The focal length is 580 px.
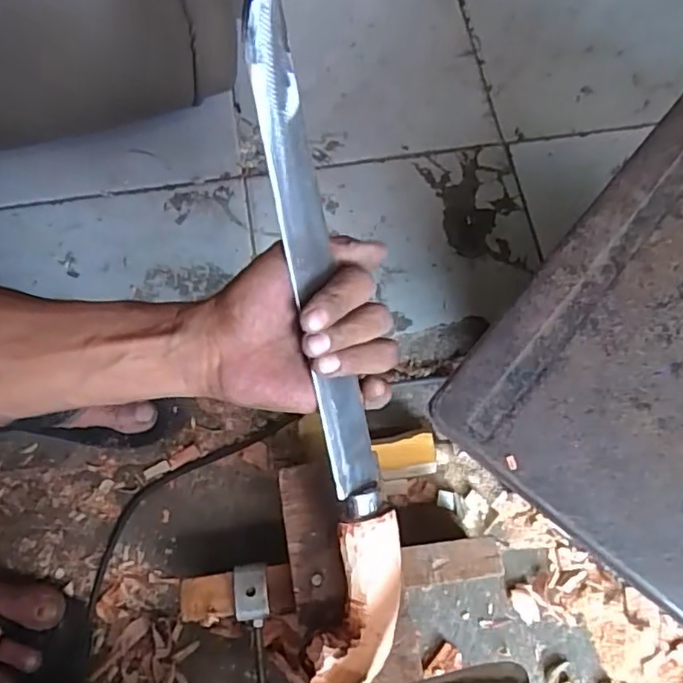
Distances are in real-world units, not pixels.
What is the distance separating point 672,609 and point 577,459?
0.083 metres

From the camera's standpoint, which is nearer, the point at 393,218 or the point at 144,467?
the point at 144,467

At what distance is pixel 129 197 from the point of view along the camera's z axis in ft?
2.092

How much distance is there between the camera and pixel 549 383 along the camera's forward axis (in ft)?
1.096

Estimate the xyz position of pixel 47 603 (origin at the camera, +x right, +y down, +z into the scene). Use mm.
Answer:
(-248, 221, 480)

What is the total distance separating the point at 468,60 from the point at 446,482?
1.674ft

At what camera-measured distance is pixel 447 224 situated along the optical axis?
639 millimetres

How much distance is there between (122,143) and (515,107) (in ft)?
1.485

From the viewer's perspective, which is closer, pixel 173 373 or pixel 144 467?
pixel 173 373

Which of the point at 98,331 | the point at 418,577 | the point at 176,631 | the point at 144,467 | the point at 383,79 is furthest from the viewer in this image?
the point at 383,79

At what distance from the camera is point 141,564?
0.516 metres

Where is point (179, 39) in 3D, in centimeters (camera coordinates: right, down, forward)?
(-13.7, -25.5, 49.3)

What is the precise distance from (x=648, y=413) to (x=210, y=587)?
329 mm

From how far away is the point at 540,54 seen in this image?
724mm

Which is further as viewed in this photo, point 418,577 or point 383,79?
point 383,79

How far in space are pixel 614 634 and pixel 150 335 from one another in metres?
0.461

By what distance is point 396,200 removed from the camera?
2.122 feet

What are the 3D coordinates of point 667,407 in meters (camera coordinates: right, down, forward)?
(0.179, 0.037, 0.328)

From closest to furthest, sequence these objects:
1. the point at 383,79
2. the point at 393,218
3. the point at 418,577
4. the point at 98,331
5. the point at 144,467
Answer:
the point at 98,331 → the point at 418,577 → the point at 144,467 → the point at 393,218 → the point at 383,79

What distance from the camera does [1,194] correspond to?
0.626 meters

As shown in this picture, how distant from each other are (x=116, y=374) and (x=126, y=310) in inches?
1.53

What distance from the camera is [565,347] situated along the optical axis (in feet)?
1.118

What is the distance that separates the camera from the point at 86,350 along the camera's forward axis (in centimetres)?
33.3
